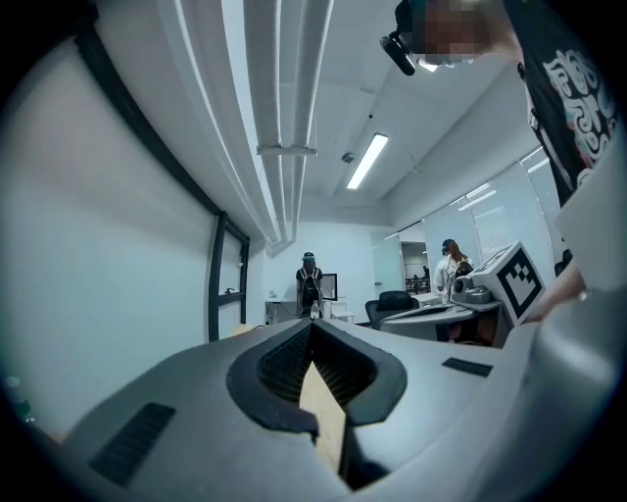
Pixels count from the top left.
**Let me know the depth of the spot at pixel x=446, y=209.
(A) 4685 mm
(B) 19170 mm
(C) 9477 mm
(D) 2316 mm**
(D)

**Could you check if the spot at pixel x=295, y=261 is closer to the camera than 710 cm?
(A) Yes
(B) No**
(A)

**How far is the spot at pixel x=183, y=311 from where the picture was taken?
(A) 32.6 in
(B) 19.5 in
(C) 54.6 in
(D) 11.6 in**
(A)

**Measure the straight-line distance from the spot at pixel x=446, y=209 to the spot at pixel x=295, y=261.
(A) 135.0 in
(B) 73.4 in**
(A)

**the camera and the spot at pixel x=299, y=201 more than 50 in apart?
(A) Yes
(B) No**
(A)

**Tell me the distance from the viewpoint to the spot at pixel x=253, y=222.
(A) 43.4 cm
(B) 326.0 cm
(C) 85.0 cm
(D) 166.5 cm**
(D)

